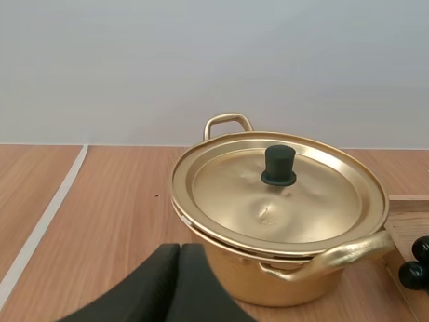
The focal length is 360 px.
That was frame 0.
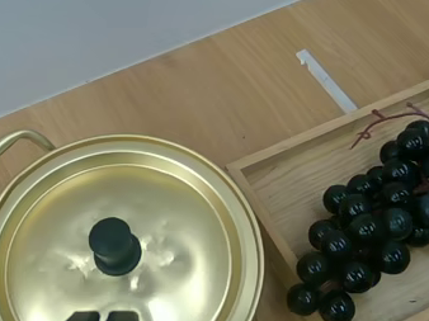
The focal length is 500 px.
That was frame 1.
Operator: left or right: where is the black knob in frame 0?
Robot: right
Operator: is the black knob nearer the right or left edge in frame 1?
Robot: left
